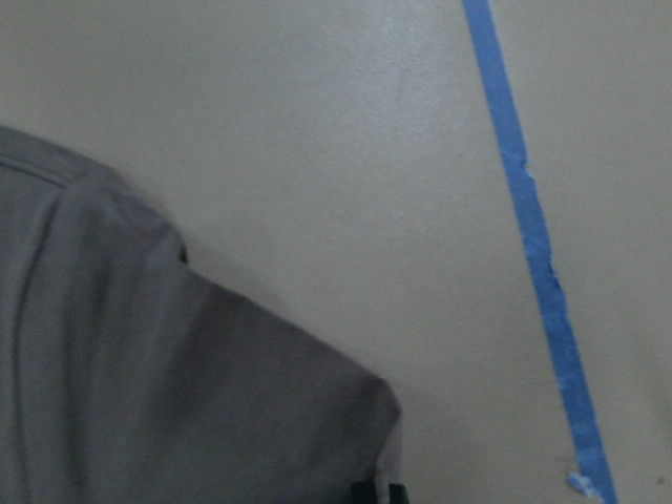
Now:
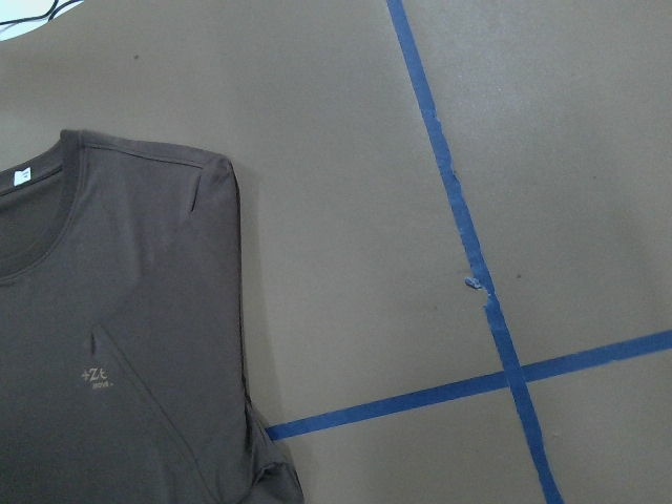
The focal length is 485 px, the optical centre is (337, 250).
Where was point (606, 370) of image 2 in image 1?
out of view
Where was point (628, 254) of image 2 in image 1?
out of view
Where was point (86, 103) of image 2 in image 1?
out of view
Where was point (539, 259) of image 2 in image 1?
out of view
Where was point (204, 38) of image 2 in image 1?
out of view
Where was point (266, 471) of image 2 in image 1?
out of view
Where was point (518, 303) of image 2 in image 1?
out of view
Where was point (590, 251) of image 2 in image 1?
out of view
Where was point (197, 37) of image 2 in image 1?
out of view
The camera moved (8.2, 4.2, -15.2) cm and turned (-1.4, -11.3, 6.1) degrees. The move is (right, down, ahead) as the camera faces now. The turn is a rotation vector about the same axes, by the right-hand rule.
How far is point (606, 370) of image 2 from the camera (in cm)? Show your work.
Same point in image 1: out of view, so can't triangulate
Depth: about 28.1 cm
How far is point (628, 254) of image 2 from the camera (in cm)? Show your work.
Same point in image 1: out of view, so can't triangulate
Depth: about 28.4 cm
